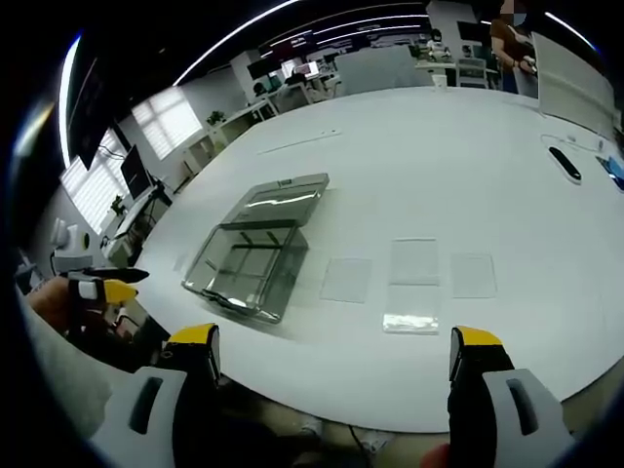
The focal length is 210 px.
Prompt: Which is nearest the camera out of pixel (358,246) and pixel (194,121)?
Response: pixel (358,246)

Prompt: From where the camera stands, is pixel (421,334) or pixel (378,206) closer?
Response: pixel (421,334)

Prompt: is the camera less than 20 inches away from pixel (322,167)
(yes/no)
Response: yes

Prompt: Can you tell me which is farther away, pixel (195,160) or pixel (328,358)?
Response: pixel (195,160)

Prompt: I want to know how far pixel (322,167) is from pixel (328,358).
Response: 13.8 inches

